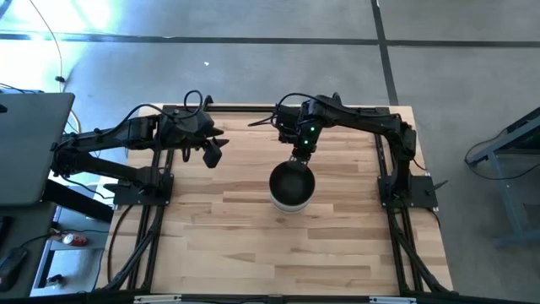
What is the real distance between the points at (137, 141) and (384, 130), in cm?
59.6
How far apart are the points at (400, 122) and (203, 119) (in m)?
0.50
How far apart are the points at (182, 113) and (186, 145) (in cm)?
11.1
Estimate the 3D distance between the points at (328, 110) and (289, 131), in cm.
17.4
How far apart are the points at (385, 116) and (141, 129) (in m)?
0.59
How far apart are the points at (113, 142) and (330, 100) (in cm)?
54.0
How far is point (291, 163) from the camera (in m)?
0.77
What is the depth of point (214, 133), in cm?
82.6
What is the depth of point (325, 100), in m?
0.67
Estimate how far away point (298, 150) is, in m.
0.81
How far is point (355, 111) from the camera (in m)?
0.67
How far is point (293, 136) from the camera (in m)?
0.79
